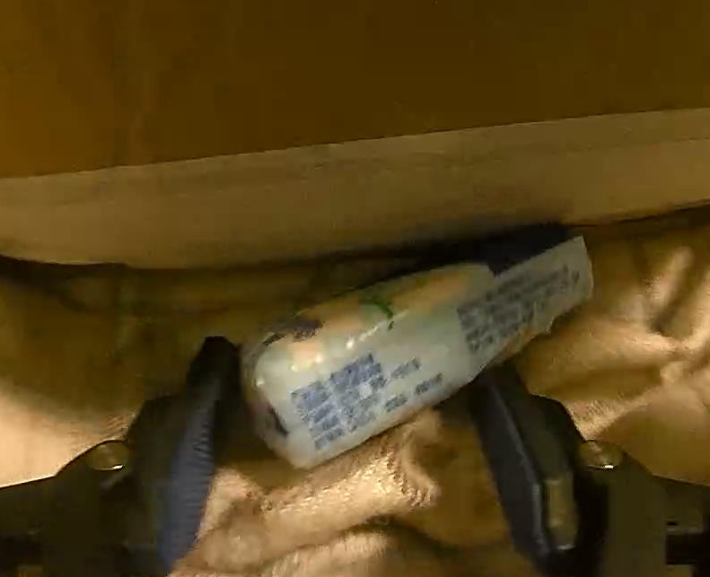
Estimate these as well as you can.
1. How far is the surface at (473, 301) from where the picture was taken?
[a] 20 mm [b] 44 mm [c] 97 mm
[c]
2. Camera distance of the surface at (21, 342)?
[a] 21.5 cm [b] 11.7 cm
[b]
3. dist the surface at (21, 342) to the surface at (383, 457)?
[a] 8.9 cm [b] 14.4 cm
[a]
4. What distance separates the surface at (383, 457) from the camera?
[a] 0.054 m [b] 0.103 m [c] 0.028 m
[b]
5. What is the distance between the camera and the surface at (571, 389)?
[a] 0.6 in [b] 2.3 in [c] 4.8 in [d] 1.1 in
[c]
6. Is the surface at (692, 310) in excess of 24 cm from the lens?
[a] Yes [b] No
[b]
